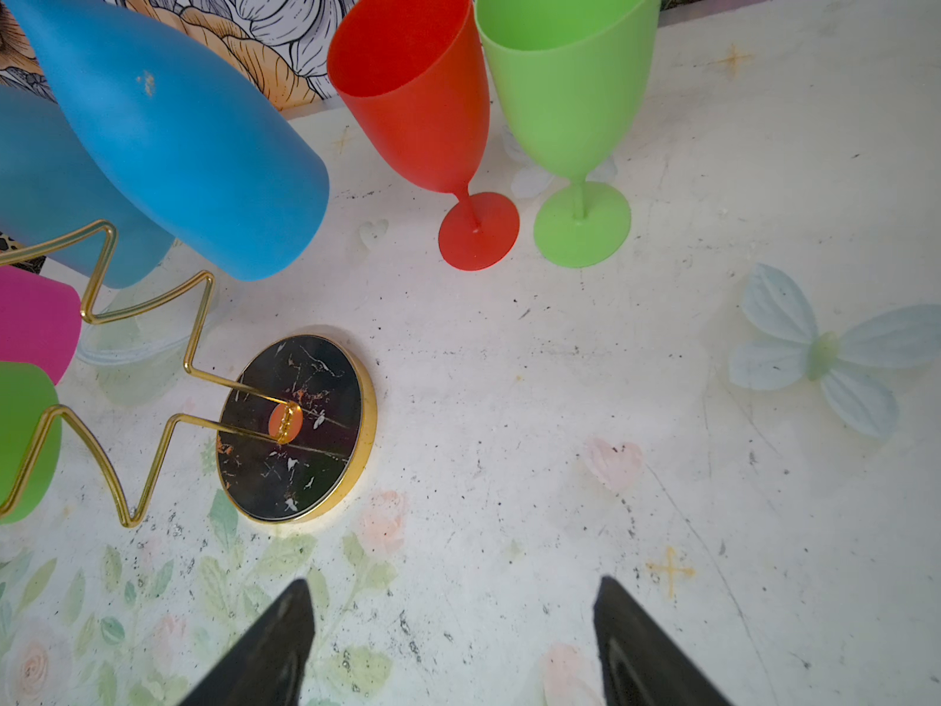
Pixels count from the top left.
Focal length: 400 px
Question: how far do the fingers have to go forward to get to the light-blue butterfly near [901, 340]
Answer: approx. 15.4 cm

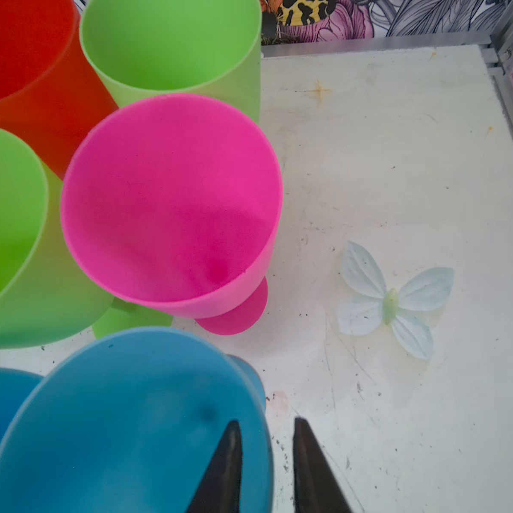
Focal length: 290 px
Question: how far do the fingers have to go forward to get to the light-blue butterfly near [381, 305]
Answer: approx. 15.9 cm

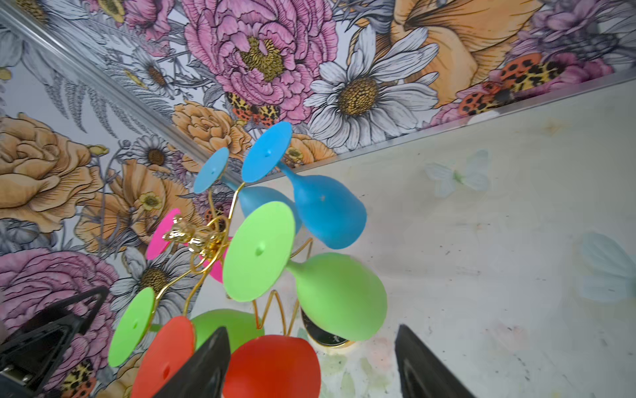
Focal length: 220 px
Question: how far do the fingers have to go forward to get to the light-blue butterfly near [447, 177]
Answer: approx. 34.8 cm

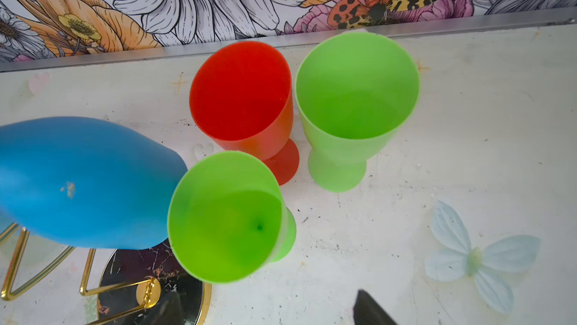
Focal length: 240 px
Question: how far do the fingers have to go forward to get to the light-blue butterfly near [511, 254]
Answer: approx. 12.6 cm

